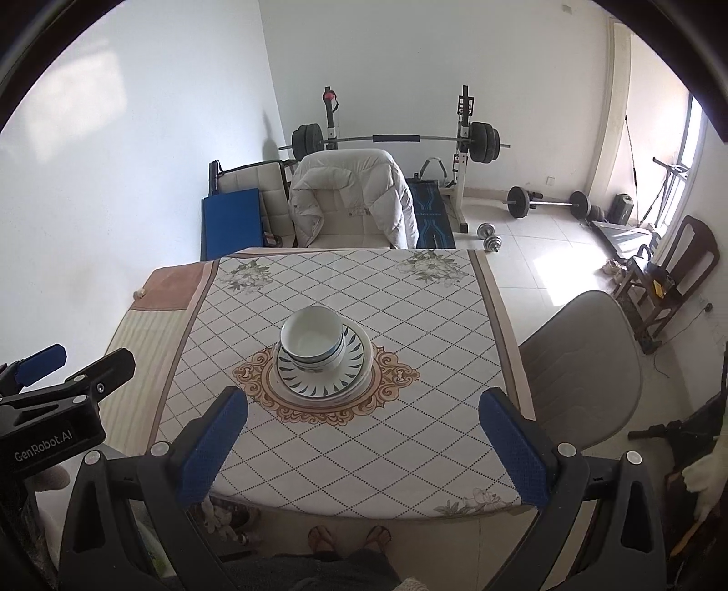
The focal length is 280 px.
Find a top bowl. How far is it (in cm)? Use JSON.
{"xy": [312, 333], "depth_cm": 51.4}
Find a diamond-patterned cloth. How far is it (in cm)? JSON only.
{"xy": [421, 456], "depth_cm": 44.6}
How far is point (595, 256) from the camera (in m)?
1.774
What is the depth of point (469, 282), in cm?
70.6
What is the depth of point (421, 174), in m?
2.160
